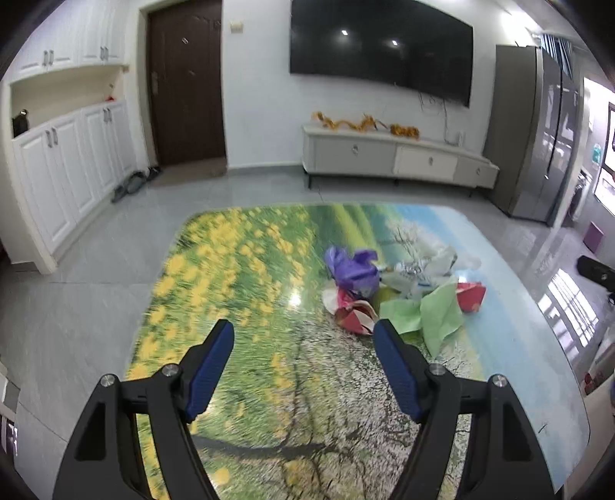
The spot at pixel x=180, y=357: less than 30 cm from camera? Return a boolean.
true
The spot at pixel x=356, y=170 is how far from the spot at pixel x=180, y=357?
roughly 160.8 cm
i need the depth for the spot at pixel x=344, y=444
roughly 14.5 cm
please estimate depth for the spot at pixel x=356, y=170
roughly 155.1 cm
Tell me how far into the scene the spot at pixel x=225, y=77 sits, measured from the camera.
roughly 126.0 cm
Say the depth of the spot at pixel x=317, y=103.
roughly 145.4 cm
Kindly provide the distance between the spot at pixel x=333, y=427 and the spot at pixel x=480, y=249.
roughly 38.9 cm
